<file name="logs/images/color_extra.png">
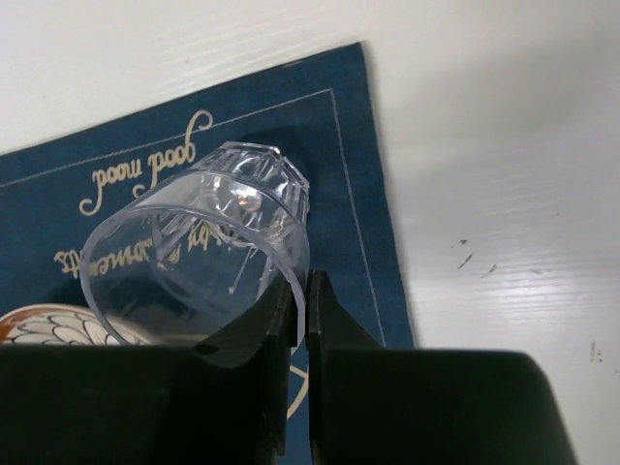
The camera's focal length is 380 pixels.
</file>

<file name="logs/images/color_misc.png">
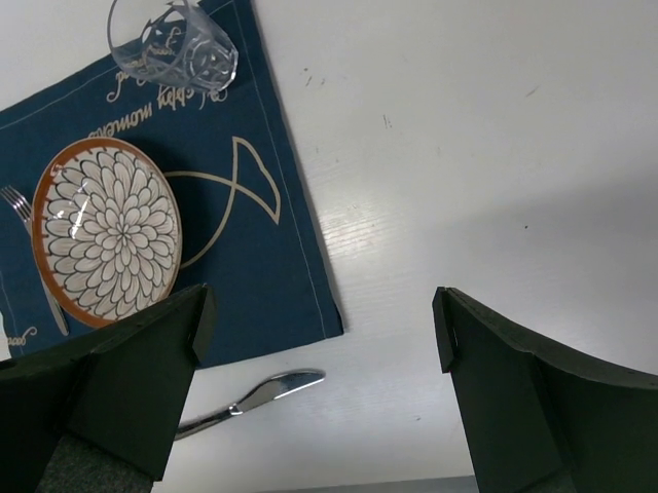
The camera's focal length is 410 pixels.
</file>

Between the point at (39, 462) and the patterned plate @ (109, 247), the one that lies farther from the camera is the patterned plate @ (109, 247).
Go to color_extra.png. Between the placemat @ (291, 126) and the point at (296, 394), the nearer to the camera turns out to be the placemat @ (291, 126).
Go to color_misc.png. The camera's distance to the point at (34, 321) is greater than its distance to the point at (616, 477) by 45.9 centimeters.
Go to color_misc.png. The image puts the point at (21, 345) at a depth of 52.7 centimeters.
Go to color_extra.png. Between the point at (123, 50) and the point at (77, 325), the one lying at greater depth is the point at (77, 325).
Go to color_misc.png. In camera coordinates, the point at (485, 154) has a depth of 34.7 centimeters.
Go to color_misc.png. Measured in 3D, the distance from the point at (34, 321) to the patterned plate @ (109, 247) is 17.1 centimeters.
